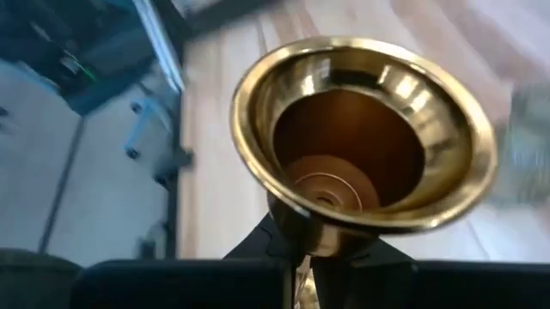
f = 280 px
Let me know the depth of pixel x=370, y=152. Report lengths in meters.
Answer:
0.087
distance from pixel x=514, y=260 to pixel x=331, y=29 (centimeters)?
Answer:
32.6
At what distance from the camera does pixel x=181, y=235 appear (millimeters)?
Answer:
310
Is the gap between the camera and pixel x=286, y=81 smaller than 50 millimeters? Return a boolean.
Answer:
false
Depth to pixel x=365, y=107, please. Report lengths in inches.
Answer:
3.3
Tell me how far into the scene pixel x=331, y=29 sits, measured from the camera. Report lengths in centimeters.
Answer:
38.5
